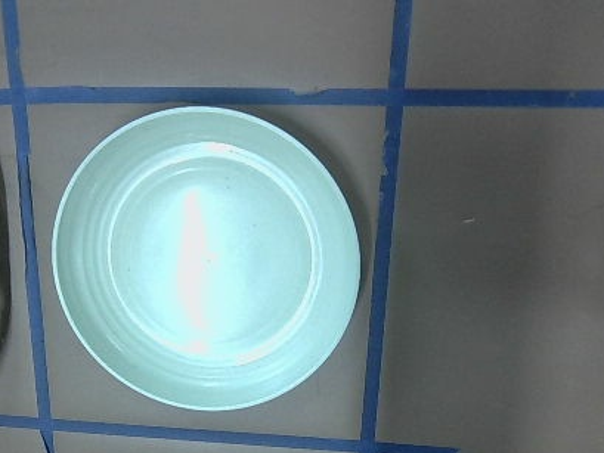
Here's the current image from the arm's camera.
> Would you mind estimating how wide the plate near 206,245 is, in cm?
19.6 centimeters.
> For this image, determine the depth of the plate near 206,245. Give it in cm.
44.9 centimeters.
